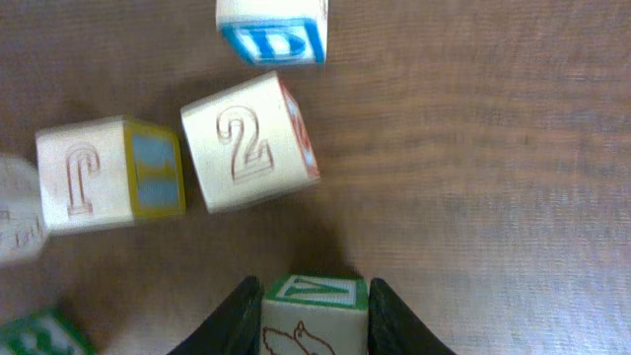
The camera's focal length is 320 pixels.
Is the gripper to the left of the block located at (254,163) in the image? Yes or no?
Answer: No
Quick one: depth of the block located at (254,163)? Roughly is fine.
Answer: 89 millimetres or so.
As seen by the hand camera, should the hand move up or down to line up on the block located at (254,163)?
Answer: Up, toward the block located at (254,163).
